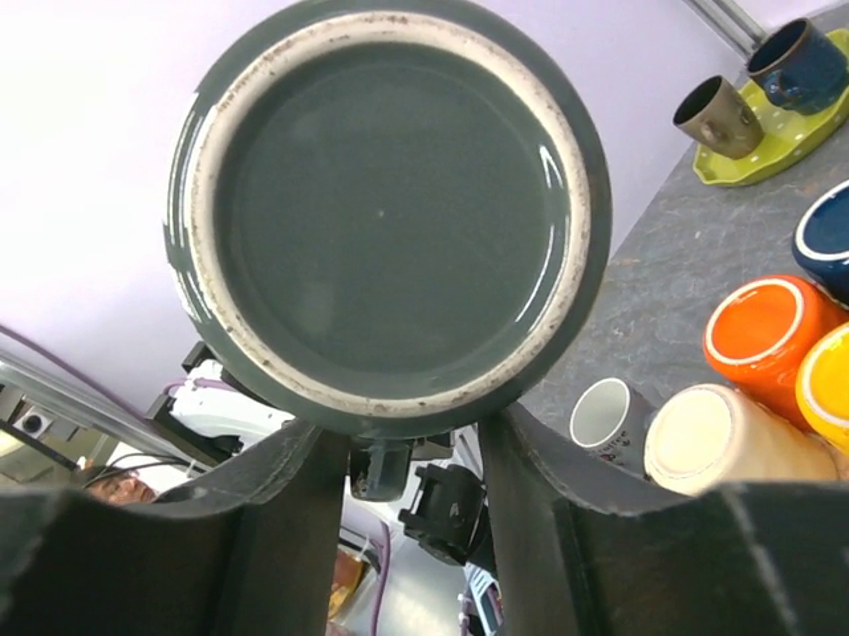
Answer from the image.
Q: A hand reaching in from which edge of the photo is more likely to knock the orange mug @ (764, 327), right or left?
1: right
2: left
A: 1
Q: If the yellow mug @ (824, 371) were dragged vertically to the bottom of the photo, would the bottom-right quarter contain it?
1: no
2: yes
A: 2
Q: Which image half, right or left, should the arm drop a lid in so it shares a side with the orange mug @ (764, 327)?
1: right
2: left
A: 1
